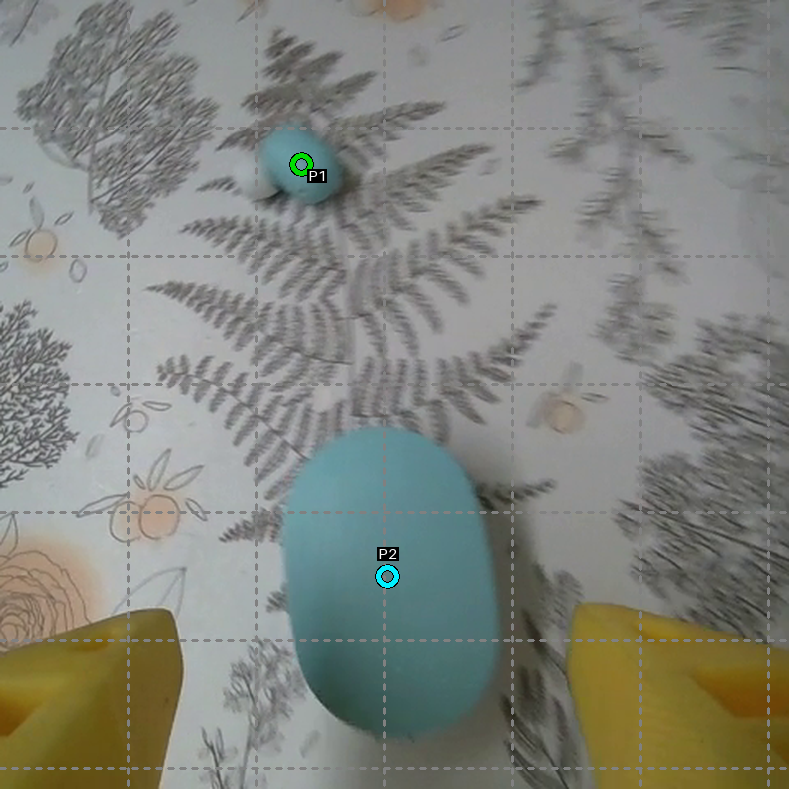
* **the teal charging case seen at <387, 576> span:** 2 inches
